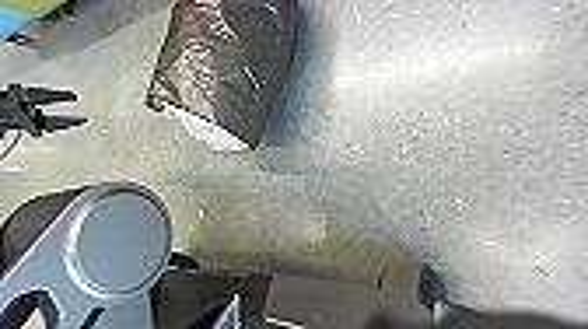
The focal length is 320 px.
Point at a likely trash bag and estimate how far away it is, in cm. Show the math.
Location: (229, 50)
Opposite edges: (162, 46), (282, 84)
Span in pixels = √((282 − 162)² + (84 − 46)²) = 126 px
Real span ≈ 21.7 cm
Distance from the camera = focal length × real span / span in pixels = 320 × 21.7 / 126 = 55.1 cm
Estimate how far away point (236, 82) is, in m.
0.52
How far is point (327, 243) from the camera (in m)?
0.61
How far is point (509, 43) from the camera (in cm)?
46.6
